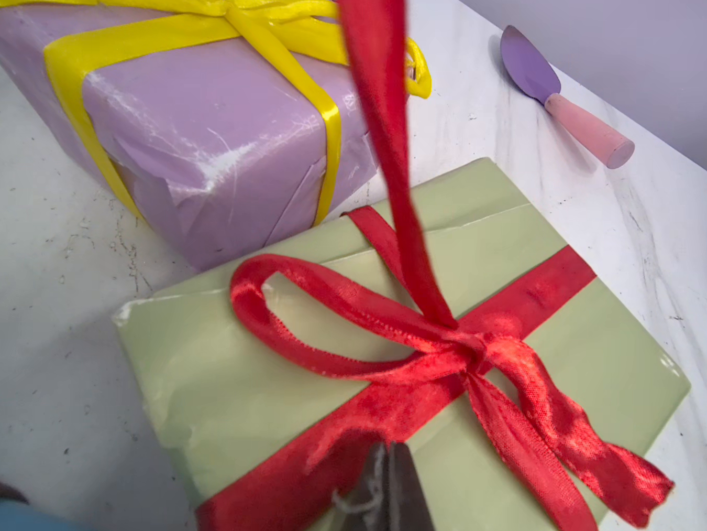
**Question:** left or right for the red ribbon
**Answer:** left

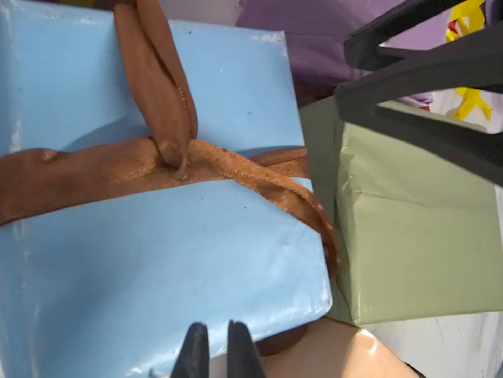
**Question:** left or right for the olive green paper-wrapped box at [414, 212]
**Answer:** right

